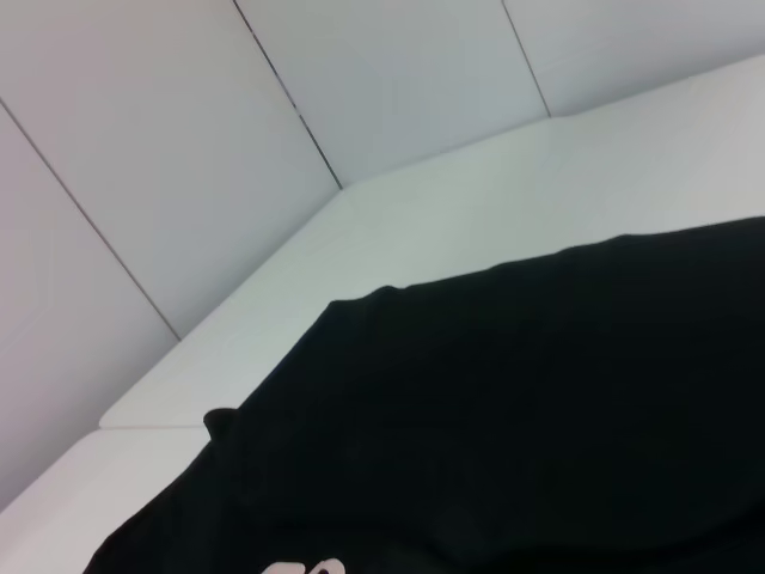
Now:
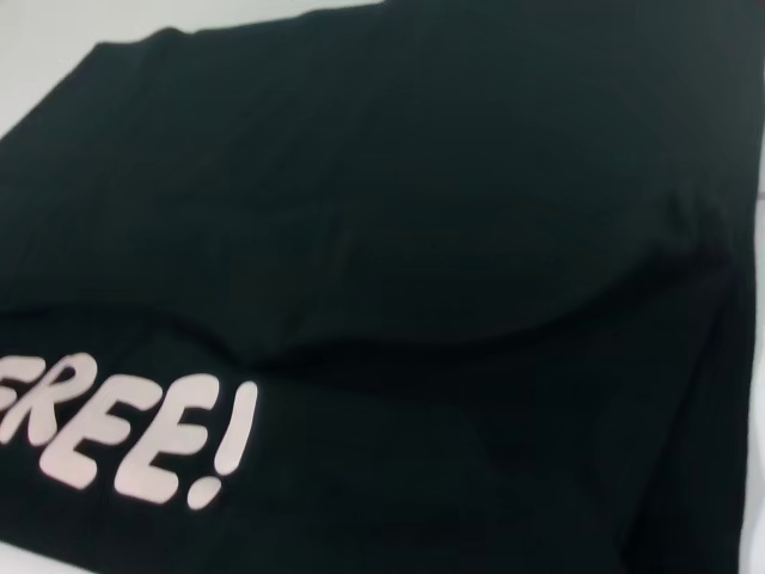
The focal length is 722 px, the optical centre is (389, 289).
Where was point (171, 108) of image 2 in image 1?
[391, 351]
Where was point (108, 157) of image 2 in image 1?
[344, 394]
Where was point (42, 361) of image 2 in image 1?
[302, 565]
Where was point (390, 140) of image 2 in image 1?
[572, 371]
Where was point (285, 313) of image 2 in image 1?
[493, 525]
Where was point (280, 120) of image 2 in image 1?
[478, 357]
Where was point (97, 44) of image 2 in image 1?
[331, 302]
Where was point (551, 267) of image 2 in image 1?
[724, 481]
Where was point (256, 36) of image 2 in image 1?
[455, 288]
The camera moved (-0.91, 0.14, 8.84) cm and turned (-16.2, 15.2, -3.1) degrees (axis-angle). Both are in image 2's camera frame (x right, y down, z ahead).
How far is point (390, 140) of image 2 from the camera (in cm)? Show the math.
In image 1: (572, 371)
Lens distortion: small
With the camera's turn undone = (572, 371) rotated by (16.2, -15.2, 3.1) degrees = (377, 169)
Shift in y = 169 - 140 = 29 px
Pixels from centre = 169 - 289 = -120 px
Depth = (focal length × move down - pixels from centre × move ahead) / shift = (722 × 0.14 - (-120) × 8.84) / 29 = (101.08 - (-1060.8)) / 29 = 1161.88 / 29 = 40.1 cm
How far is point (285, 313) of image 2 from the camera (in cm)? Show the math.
In image 1: (493, 525)
Lens distortion: small
With the camera's turn undone = (493, 525) rotated by (16.2, -15.2, 3.1) degrees = (292, 312)
Shift in x = 292 - 285 = 7 px, too small to triangulate
Estimated depth ≈ 32.8 cm
